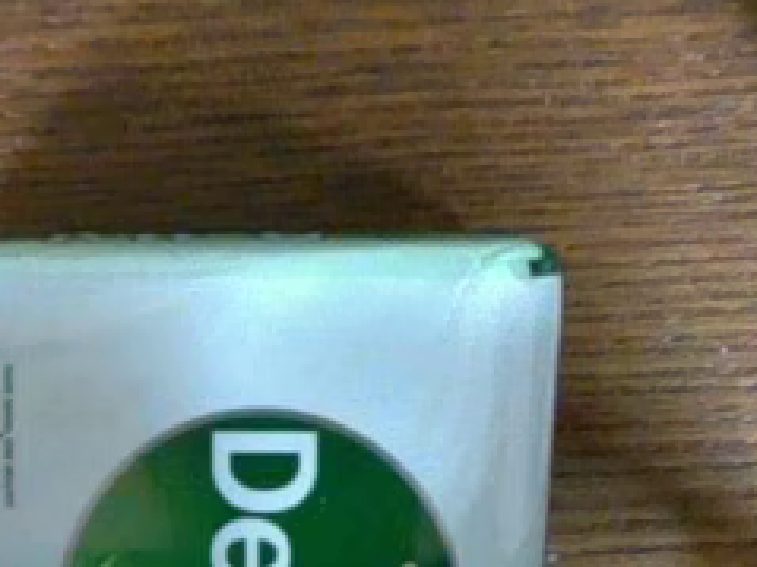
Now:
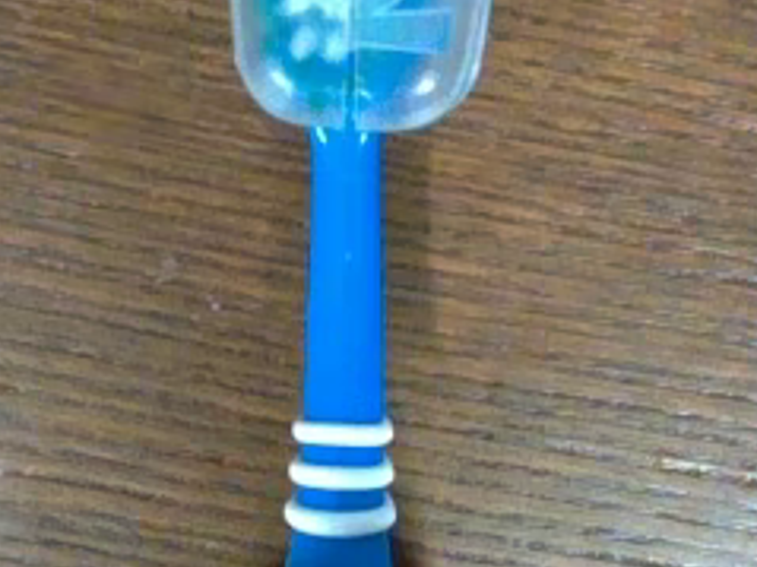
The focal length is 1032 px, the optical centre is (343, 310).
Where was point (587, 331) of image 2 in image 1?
out of view
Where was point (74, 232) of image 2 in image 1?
[579, 316]
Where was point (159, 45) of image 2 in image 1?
[620, 129]
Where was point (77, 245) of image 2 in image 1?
[584, 327]
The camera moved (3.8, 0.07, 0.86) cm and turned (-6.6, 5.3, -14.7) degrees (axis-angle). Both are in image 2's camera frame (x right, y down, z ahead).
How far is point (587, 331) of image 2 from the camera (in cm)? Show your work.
Same point in image 1: out of view, so can't triangulate
Depth: about 9.3 cm
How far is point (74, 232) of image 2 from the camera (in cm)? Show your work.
Same point in image 1: (579, 316)
Lens distortion: small
Without the rotation = (579, 316) rotated by (6.6, -5.3, 14.7) degrees = (488, 246)
Disparity in x = 488 - 74 = 414 px
Pixels from centre = 488 - 343 = 145 px
Depth = (focal length * move right - pixels from centre * move ahead) / disparity = (1032 * 3.8 - 145 * 0.86) / 414 = (3921.6 - 124.7) / 414 = 3796.9 / 414 = 9.2 cm
